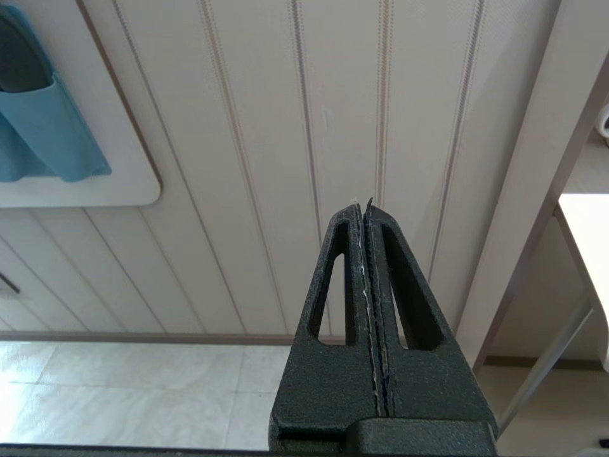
The spot at x=383, y=138 lies at roughly 24.5 inches from the camera.
The spot at x=461, y=34 lies at roughly 19.9 inches from the camera.
The spot at x=71, y=244 lies at roughly 33.8 inches from the camera.
